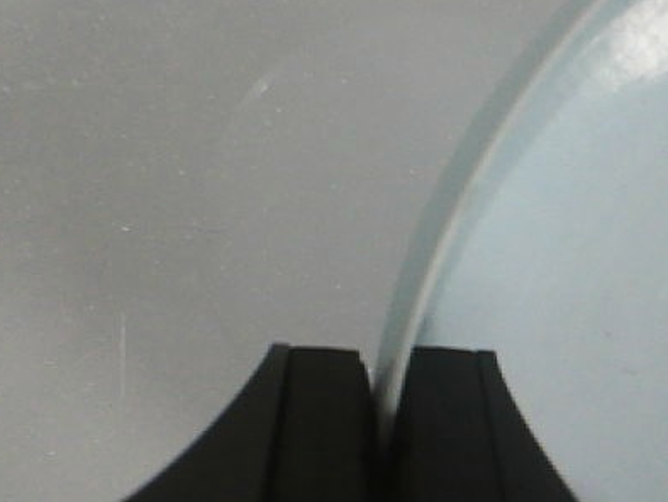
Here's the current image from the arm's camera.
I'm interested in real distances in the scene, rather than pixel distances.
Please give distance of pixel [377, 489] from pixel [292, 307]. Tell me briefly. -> It's about 13.6 centimetres.
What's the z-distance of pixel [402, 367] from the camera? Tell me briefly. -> Approximately 11.2 centimetres.
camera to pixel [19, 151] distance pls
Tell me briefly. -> About 20.7 centimetres from the camera.
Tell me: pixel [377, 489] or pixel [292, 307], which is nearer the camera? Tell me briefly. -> Going with pixel [377, 489].
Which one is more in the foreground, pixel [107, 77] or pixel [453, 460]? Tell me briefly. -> Pixel [453, 460], by the look of it.
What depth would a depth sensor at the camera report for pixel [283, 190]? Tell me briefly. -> 22.3 centimetres, roughly.
